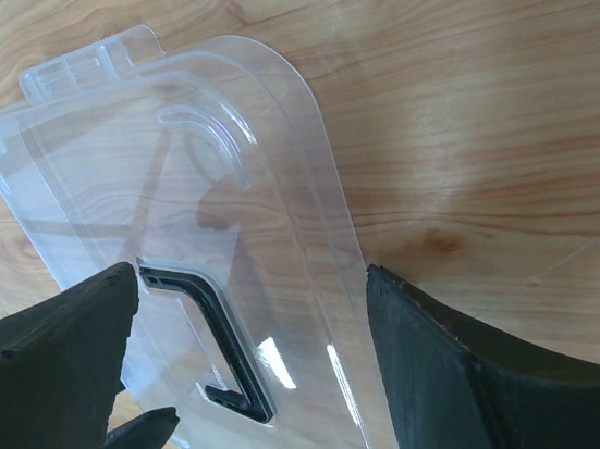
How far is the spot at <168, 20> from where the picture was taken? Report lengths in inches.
5.3 inches.

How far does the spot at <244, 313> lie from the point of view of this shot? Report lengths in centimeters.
19.9 centimeters.

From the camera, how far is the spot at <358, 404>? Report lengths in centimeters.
19.7 centimeters.

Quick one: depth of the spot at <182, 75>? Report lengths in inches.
5.6 inches.

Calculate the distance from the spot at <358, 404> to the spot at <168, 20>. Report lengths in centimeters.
16.2 centimeters.

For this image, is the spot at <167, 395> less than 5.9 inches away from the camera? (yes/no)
No.

